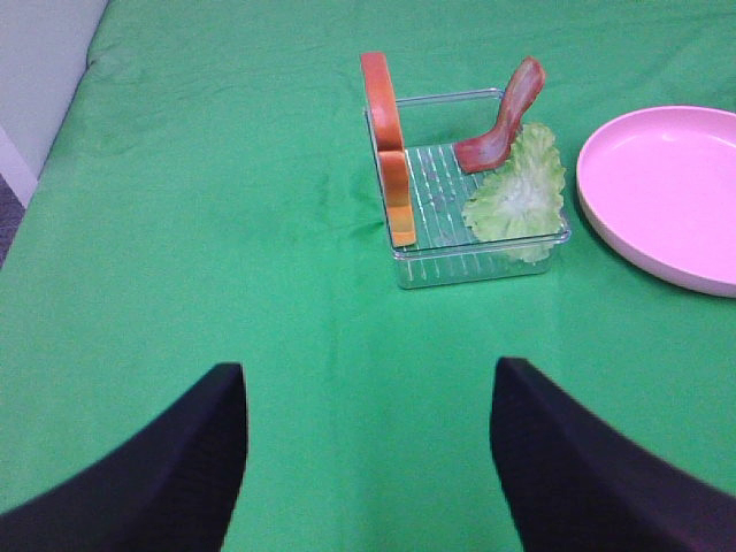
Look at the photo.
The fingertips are 24.7 cm off the work surface.
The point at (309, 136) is 0.0 cm above the work surface.
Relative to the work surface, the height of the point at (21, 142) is 3.3 cm.
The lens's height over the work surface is 35.9 cm.
